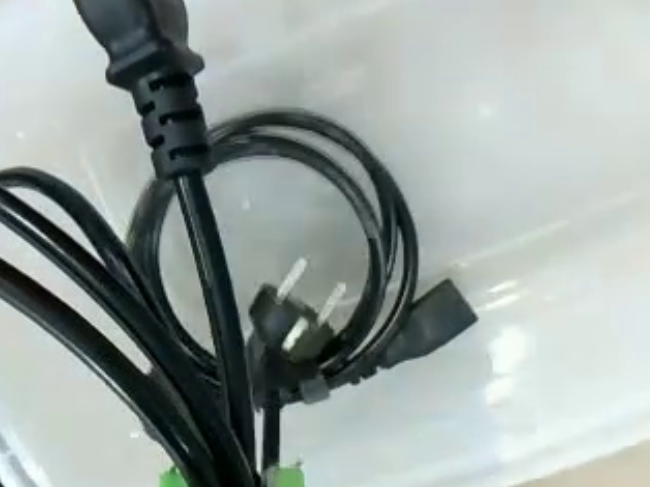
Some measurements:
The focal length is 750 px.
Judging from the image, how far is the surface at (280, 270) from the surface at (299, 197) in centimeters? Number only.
3.5
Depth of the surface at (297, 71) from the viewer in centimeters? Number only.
31.7
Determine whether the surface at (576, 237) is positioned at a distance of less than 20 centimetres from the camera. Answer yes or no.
no
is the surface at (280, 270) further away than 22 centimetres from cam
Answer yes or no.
yes
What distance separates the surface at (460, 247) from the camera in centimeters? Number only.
33.7
